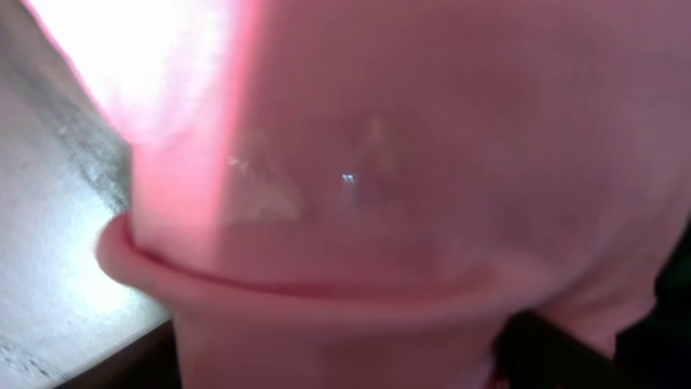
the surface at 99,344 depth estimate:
9 centimeters.
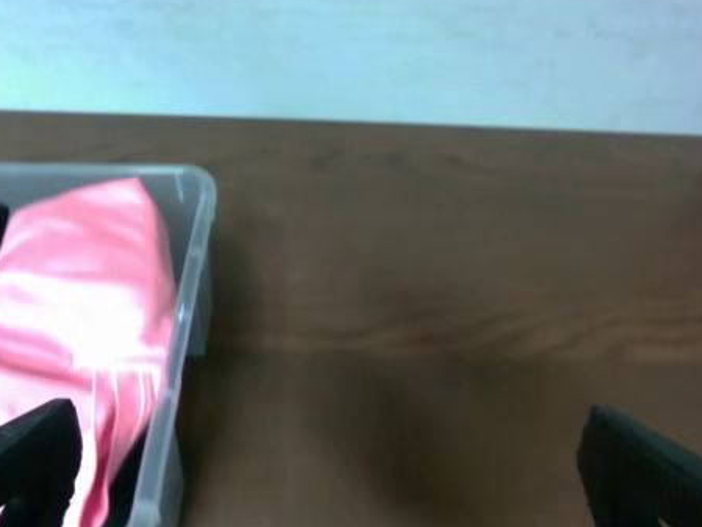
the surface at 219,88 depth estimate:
62 centimeters.
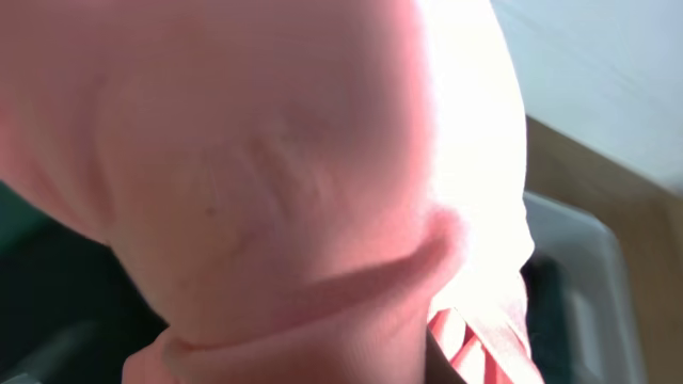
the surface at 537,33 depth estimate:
52 centimeters.
